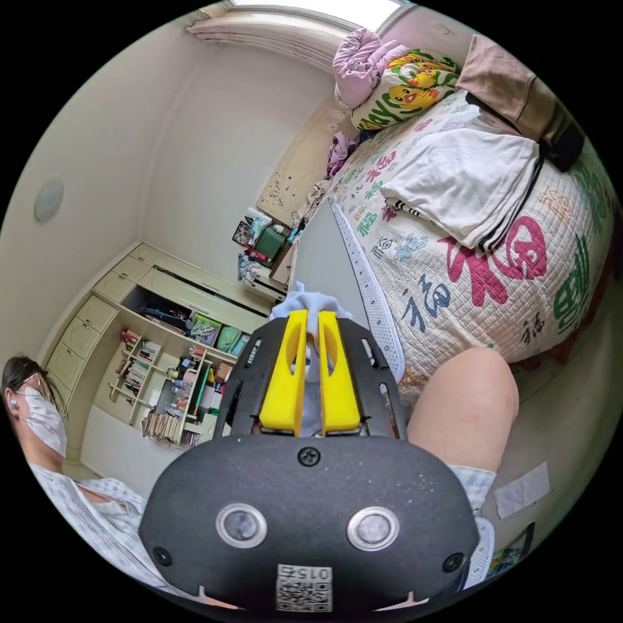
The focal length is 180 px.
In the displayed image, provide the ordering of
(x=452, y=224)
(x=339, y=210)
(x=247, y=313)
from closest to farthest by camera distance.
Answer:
(x=452, y=224), (x=339, y=210), (x=247, y=313)

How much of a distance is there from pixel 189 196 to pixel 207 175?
421 millimetres

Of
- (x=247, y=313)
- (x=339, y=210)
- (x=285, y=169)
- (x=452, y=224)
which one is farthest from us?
(x=247, y=313)

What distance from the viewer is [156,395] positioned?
5.978ft

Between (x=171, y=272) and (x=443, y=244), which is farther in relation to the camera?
(x=171, y=272)

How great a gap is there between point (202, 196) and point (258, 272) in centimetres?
143.3

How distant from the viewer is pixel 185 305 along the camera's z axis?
2.300m

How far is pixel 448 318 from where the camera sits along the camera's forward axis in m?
0.251

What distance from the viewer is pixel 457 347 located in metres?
0.243

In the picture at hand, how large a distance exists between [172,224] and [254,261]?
1620 mm

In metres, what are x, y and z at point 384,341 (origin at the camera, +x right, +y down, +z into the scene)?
(0.138, 0.048, 0.338)

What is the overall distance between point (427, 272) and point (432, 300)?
65mm

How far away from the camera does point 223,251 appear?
8.642 feet

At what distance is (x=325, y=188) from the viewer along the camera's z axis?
160.6 cm

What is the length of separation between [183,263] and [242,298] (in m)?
1.252

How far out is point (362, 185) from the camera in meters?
0.800

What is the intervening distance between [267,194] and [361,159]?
1.427 meters

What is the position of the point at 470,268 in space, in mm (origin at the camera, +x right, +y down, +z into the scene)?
(255, -78, 226)

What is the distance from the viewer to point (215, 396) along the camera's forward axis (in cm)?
212.2

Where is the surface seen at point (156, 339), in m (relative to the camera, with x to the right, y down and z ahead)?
(-2.249, 0.330, 2.048)

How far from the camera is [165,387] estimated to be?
184.3 centimetres

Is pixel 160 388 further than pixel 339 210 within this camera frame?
Yes
